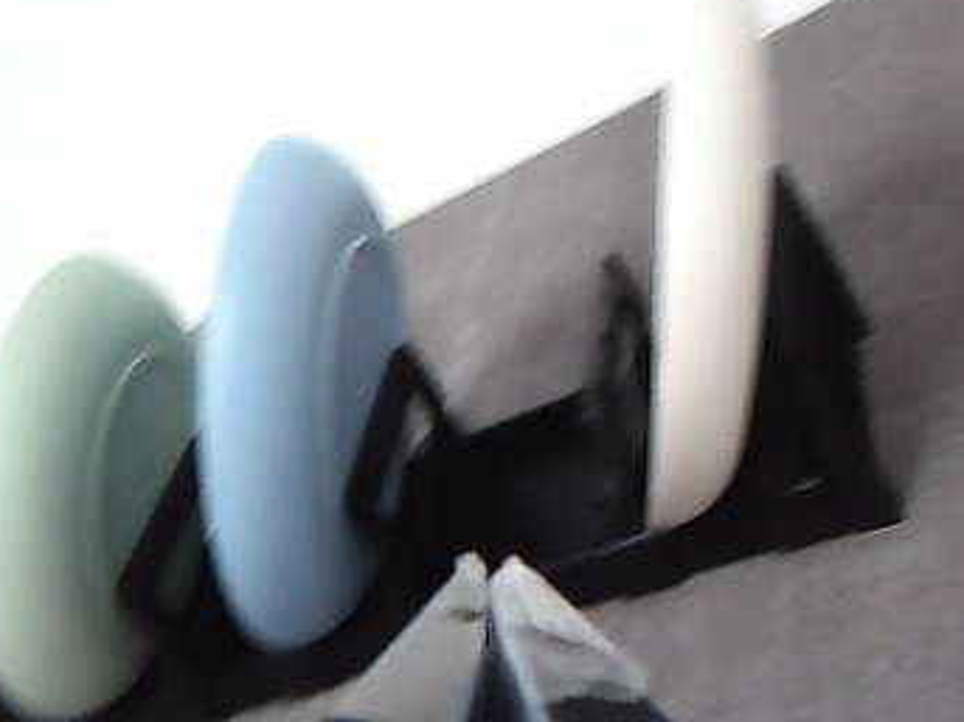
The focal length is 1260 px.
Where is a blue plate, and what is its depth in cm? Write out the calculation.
Location: (304, 332)
Endpoints: (258, 643), (330, 154)
Size in pixels = √((330 − 258)² + (643 − 154)²) = 494 px
Actual size ≈ 17.6 cm
Distance = focal length × actual size / size in pixels = 1260 × 17.6 / 494 = 44.9 cm
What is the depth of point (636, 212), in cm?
68.2
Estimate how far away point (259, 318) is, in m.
0.400
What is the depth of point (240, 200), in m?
0.413
